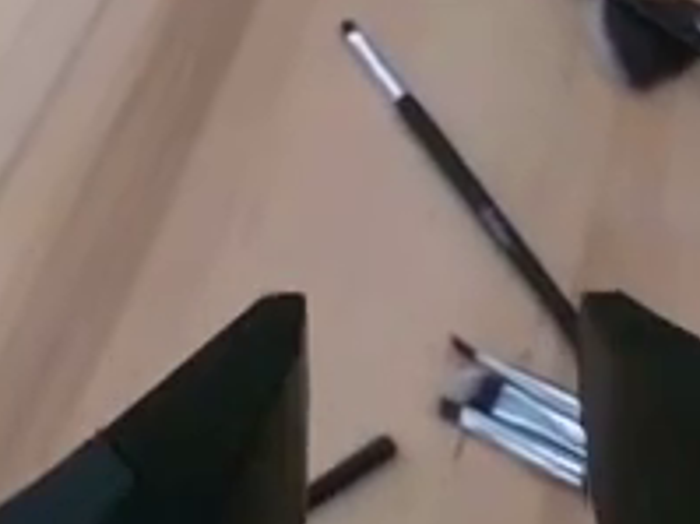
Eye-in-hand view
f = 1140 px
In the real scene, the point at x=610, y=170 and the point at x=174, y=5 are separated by 144 millimeters, point to point.
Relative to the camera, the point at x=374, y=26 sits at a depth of 336 millimeters.
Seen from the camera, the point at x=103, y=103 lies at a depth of 331 millimeters.
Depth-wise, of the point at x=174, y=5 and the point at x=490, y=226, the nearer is the point at x=490, y=226.
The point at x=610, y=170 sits 300 millimeters from the camera.
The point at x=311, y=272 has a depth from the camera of 294 millimeters.
